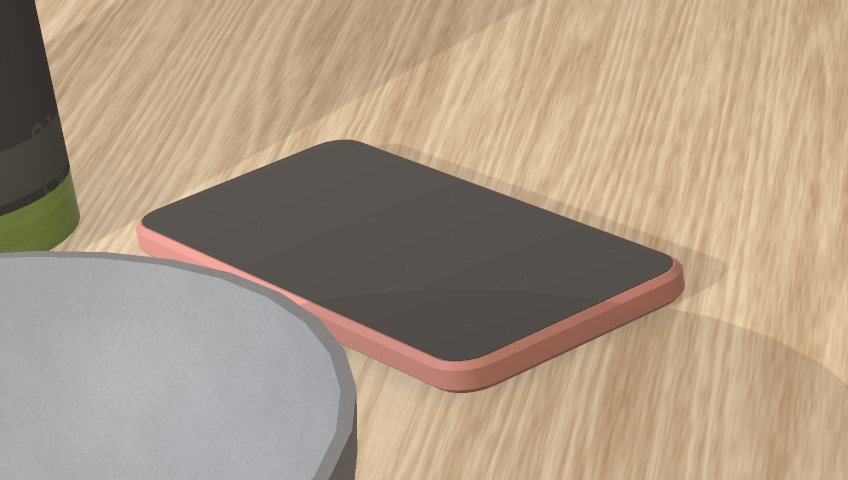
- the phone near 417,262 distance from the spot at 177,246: 7.2 cm.
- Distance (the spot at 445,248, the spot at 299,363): 16.5 cm.
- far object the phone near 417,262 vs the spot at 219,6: The spot at 219,6.
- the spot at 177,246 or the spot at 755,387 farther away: The spot at 177,246.
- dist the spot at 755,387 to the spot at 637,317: 4.9 cm.
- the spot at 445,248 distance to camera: 76.2 cm.
